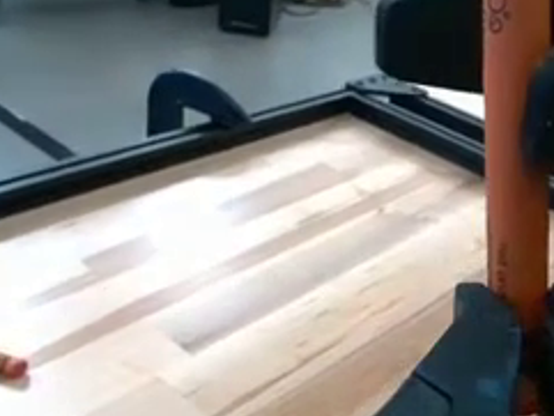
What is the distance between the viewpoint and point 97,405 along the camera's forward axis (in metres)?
0.399

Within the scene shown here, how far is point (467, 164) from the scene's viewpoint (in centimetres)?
66.3

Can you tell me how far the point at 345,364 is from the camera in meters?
0.430

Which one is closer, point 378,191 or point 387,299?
point 387,299

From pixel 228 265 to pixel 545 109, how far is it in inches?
17.00

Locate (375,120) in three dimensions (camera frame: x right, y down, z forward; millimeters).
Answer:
(98, -86, 731)

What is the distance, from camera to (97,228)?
0.539 m

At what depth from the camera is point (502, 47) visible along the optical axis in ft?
0.286

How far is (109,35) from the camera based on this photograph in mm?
3534

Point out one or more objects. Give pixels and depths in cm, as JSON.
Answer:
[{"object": "upright orange crayon", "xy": [513, 47], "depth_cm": 8.6}]

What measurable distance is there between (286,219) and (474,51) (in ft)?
1.492

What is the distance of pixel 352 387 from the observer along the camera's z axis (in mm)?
415

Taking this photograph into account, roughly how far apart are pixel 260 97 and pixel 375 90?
7.734 ft

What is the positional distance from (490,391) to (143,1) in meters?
4.161

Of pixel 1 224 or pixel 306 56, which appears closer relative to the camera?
pixel 1 224

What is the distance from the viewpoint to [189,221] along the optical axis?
0.553 m

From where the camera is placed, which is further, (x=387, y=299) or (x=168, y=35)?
(x=168, y=35)

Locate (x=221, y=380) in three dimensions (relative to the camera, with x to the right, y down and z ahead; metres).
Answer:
(-0.027, 0.092, 0.417)
